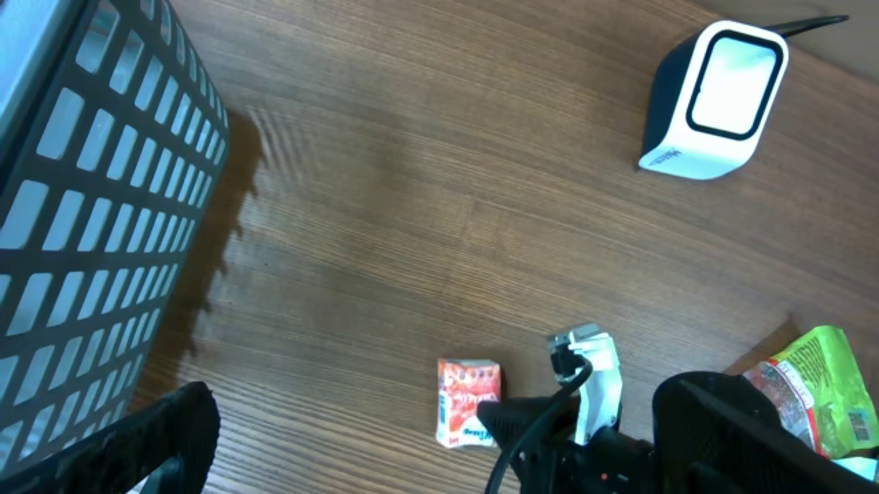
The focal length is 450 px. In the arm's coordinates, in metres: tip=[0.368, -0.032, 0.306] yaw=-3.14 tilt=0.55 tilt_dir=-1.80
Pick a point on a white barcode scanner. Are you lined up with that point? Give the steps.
White barcode scanner: pixel (721, 70)
Where the gripper would land: (390, 310)
Error right in the picture: about 0.277 m
Error up in the picture: about 0.212 m
Picture right, in the arm's axes = (cos(yaw), sin(yaw)) = (cos(-3.14), sin(-3.14)) = (-1.000, -0.002)
Picture up, in the arm's axes = (-sin(yaw), cos(yaw)) = (0.002, -1.000)
Move = error right * picture right + error up * picture up = 0.277 * (-1.000, -0.002) + 0.212 * (0.002, -1.000) = (-0.277, -0.213) m
Target = tip + move = (0.368, -0.032) + (-0.277, -0.213) = (0.091, -0.245) m
Length of the move = sqrt((-0.277)^2 + (-0.213)^2) = 0.349 m
Lined up (within 0.02 m)? 0.349 >= 0.02, so no
